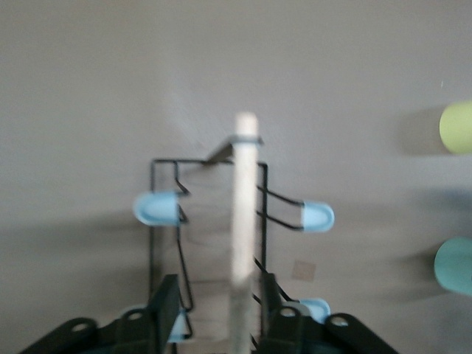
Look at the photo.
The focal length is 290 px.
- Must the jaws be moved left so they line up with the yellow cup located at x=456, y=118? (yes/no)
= No.
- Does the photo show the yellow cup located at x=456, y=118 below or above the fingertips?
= Above.
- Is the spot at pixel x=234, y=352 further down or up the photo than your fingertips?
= Down.
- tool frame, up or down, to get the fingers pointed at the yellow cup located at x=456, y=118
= up
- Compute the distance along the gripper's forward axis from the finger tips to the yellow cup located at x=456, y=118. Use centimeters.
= 23.1
